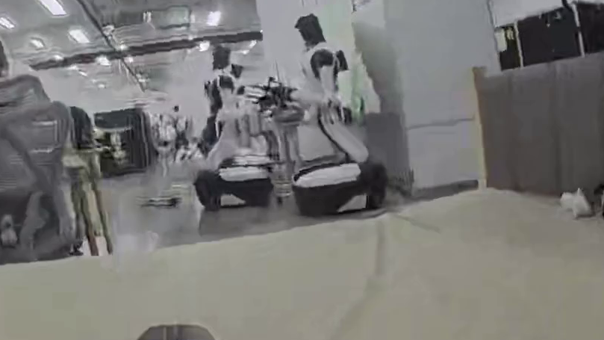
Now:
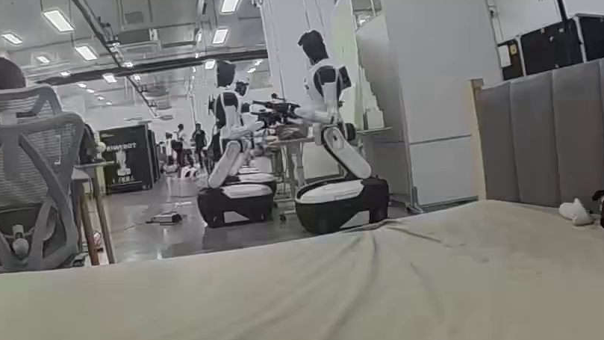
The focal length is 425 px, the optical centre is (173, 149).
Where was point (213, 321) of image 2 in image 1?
[218, 315]
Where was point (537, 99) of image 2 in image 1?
[539, 90]
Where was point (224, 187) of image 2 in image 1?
[220, 170]
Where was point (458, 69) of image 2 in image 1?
[456, 55]
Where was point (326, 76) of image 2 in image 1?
[323, 60]
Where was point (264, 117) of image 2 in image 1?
[261, 100]
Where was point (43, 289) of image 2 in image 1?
[44, 281]
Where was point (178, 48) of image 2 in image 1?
[172, 31]
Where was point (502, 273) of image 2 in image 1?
[506, 266]
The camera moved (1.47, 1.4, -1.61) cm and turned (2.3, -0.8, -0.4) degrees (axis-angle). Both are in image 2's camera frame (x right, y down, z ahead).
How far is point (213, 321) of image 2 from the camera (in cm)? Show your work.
In image 1: (218, 315)
Lens distortion: too large to triangulate
Depth ~ 64.2 cm
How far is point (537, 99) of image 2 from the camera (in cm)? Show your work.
In image 1: (539, 90)
Lens distortion: too large to triangulate
Depth ~ 83.5 cm
